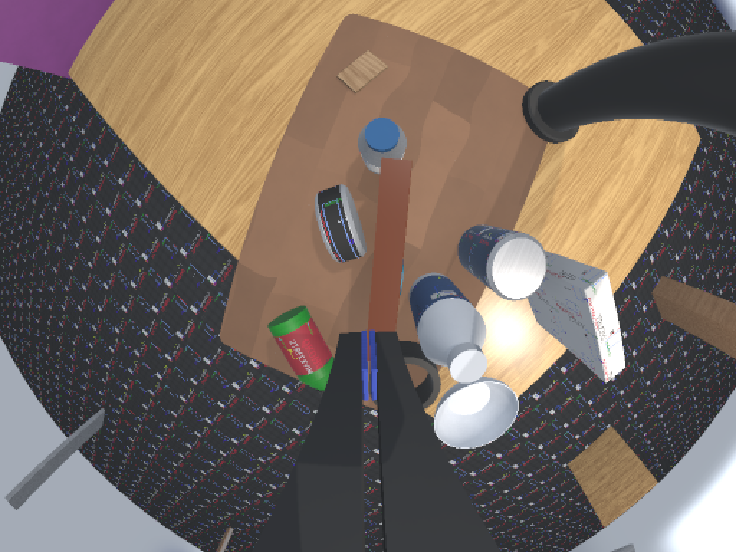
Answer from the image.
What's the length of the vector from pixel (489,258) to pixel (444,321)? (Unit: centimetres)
Roughly 7.2 centimetres.
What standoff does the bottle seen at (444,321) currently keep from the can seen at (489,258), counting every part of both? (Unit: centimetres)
Roughly 2.4 centimetres.
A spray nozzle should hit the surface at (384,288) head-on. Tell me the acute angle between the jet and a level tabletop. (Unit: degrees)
Roughly 90°.
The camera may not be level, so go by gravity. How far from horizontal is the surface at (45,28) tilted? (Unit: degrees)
Roughly 90°.
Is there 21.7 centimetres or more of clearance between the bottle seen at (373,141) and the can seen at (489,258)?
No.
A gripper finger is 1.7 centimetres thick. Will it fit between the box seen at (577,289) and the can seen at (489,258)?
No.
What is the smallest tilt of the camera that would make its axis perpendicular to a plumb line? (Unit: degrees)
Roughly 76°.
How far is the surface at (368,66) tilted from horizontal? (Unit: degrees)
Roughly 0°.
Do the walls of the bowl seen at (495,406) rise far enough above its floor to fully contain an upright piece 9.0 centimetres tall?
No.
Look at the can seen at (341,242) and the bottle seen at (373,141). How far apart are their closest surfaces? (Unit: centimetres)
Roughly 3.4 centimetres.
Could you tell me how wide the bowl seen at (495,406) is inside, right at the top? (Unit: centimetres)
Roughly 12.6 centimetres.
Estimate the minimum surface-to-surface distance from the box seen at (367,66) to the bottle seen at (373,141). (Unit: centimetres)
Roughly 6.8 centimetres.
